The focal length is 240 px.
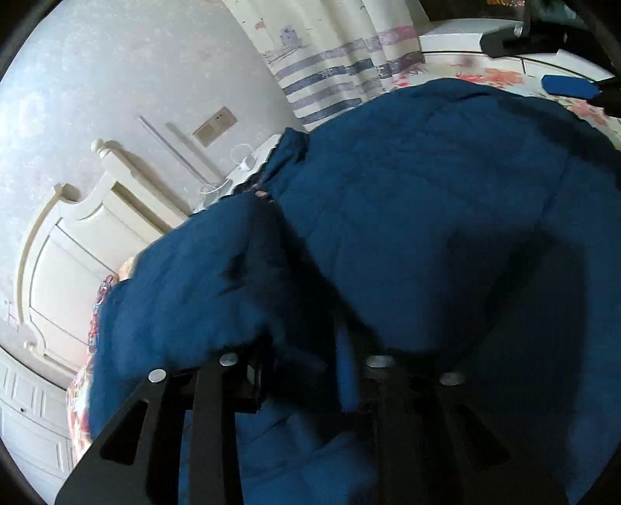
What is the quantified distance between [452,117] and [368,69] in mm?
488

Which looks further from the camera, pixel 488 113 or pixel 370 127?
pixel 370 127

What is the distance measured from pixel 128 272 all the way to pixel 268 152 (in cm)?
74.3

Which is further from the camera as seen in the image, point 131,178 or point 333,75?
point 131,178

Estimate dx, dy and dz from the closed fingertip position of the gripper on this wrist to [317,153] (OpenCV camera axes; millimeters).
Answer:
(6, -144, 106)

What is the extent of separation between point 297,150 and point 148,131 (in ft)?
2.813

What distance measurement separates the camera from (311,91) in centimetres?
62.1

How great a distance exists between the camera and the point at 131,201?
762 millimetres

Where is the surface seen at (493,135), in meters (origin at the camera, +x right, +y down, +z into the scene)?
(0.127, -0.085, 0.115)

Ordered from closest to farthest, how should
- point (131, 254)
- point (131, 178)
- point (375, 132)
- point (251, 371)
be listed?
point (251, 371) < point (375, 132) < point (131, 178) < point (131, 254)

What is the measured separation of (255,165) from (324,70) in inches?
16.65

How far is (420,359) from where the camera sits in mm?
87

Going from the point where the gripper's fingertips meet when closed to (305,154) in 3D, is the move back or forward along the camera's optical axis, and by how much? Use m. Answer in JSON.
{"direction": "forward", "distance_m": 0.126}

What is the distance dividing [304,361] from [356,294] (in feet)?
0.145

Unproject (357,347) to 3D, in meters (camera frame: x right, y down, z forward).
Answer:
(0.017, 0.035, 0.086)

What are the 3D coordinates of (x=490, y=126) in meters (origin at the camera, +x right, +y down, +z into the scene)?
(0.131, -0.096, 0.119)

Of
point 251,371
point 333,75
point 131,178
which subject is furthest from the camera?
point 131,178

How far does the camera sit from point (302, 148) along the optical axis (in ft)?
0.849

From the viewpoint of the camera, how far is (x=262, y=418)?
0.087 metres

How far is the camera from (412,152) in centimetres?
15.0

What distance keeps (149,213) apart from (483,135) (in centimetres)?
108.0

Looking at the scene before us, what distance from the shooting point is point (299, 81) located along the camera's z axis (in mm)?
602

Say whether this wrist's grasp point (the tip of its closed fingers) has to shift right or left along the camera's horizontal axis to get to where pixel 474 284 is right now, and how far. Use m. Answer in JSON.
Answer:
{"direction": "right", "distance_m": 0.072}

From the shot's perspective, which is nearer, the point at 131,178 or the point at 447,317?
the point at 447,317

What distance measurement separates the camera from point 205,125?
80.1 cm

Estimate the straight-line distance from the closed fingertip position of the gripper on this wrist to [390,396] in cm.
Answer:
7.5

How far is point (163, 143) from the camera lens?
0.747 m
